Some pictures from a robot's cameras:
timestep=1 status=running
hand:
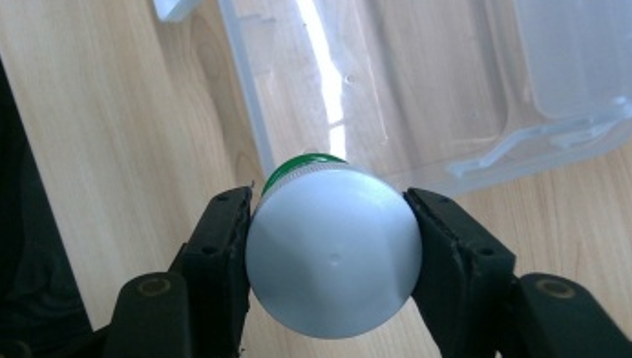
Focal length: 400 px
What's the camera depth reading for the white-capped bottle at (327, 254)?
roughly 8.6 centimetres

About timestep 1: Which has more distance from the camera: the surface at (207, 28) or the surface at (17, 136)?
the surface at (17, 136)

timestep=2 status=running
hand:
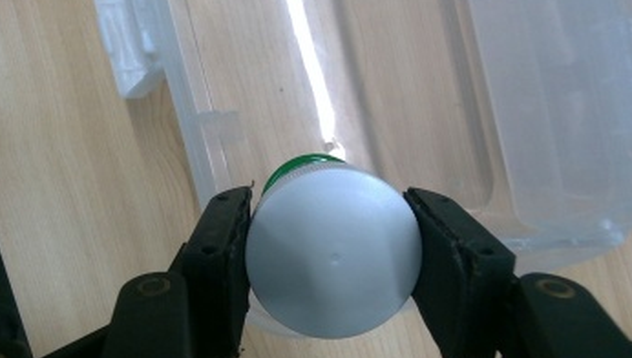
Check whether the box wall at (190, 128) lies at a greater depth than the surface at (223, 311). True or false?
true

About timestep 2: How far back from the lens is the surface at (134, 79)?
roughly 19.0 centimetres

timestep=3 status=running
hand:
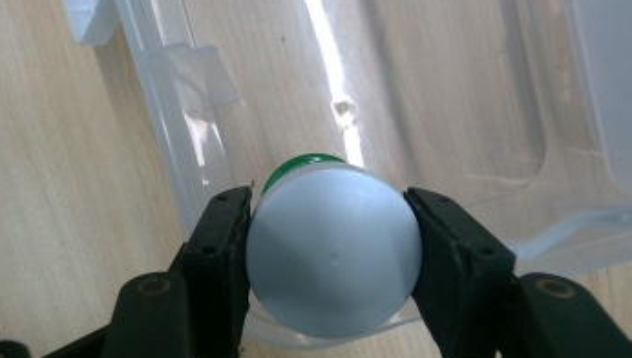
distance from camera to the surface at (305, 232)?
roughly 8.6 centimetres

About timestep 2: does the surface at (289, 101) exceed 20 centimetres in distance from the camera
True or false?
true

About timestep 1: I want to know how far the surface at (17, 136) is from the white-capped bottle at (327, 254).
roughly 34.2 centimetres

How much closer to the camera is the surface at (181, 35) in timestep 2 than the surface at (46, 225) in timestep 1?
6.9 centimetres

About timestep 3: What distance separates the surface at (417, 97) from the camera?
roughly 22.3 centimetres

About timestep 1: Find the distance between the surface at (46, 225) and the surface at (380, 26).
roughly 31.1 centimetres

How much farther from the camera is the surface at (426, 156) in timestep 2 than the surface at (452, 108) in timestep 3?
4.8 centimetres

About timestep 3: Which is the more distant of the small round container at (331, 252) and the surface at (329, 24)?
the surface at (329, 24)

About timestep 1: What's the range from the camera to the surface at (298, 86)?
roughly 27.5 centimetres

